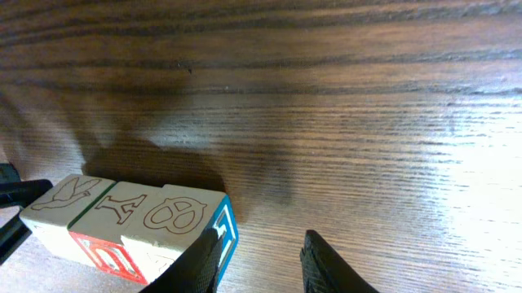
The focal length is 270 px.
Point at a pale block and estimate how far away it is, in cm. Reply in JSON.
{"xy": [55, 211], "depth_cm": 11.5}
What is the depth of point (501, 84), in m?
0.068
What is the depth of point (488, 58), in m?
0.066
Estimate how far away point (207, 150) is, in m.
0.108
